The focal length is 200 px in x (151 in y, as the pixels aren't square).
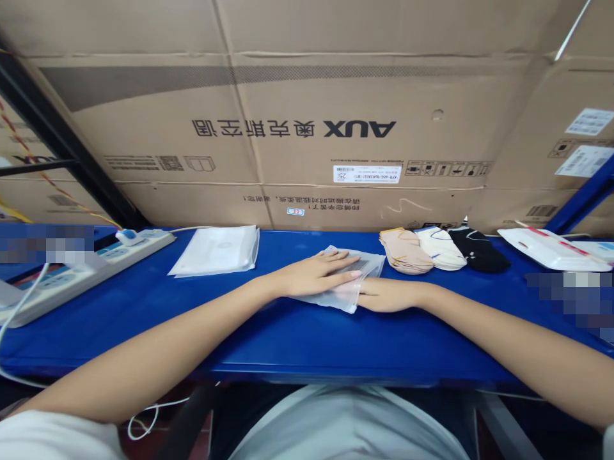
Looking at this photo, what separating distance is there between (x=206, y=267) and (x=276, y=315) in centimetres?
20.9

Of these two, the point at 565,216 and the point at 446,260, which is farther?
the point at 565,216

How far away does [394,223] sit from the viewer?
52.5 cm

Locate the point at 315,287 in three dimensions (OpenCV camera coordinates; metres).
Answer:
(0.015, 0.115, 0.308)

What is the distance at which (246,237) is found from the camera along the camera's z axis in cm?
54.3

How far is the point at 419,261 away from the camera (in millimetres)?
383

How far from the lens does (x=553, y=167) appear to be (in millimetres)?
368

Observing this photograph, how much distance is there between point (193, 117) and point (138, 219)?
1.401 feet

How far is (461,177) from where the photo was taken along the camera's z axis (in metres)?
0.401

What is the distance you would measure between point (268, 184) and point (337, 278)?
33.9cm

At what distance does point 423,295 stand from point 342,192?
1.088 feet

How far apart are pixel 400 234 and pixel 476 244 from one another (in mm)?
182

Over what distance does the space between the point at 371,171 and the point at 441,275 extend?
0.332 metres

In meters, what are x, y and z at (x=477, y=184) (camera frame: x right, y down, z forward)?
(0.385, -0.136, 0.410)

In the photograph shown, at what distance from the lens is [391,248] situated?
17.00 inches

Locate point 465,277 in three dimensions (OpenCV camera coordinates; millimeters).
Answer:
(334, 134, 386)

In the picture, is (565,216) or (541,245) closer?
(541,245)

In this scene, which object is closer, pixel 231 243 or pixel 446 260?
pixel 446 260

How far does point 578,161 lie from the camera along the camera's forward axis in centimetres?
35.2

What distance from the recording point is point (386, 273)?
394 millimetres

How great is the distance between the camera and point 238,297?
0.290 metres
